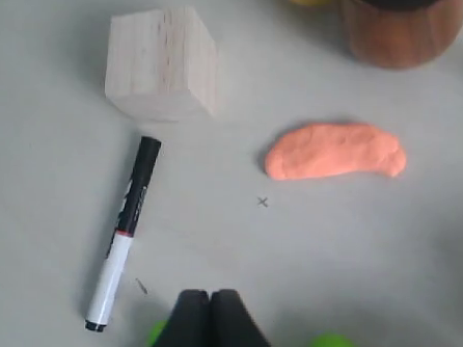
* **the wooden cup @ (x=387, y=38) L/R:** right
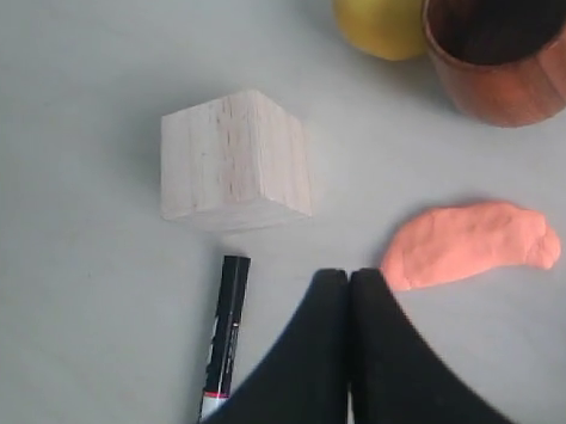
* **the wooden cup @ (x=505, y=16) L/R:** right
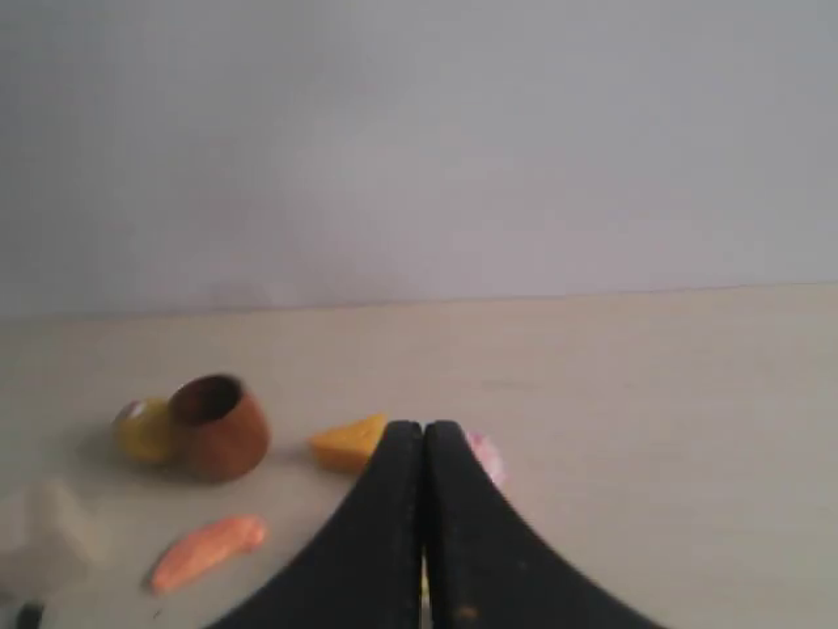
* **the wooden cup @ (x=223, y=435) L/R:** left
